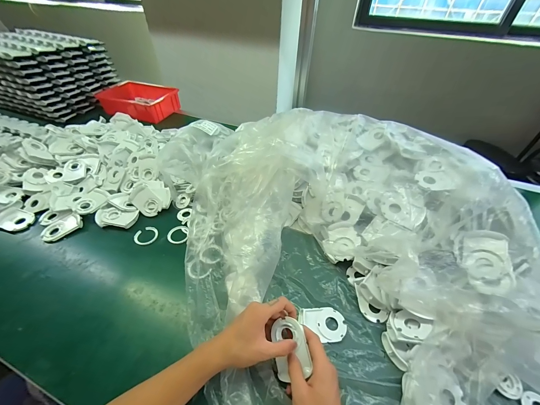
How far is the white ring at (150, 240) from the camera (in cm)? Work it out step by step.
Opposite edges: (133, 236), (158, 236)
Real size ≈ 5.9 cm
Apparent size = 158 - 133 = 25 px
Focal length ≈ 230 px
Distance = focal length · real size / apparent size = 230 · 5.9 / 25 = 54.3 cm
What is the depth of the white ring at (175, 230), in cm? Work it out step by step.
Opposite edges: (167, 235), (187, 235)
Real size ≈ 5.0 cm
Apparent size = 187 - 167 = 20 px
Distance = focal length · real size / apparent size = 230 · 5.0 / 20 = 57.5 cm
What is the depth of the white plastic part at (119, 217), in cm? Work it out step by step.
Opposite edges: (95, 213), (136, 220)
Real size ≈ 10.5 cm
Apparent size = √((136 - 95)² + (220 - 213)²) = 42 px
Distance = focal length · real size / apparent size = 230 · 10.5 / 42 = 57.5 cm
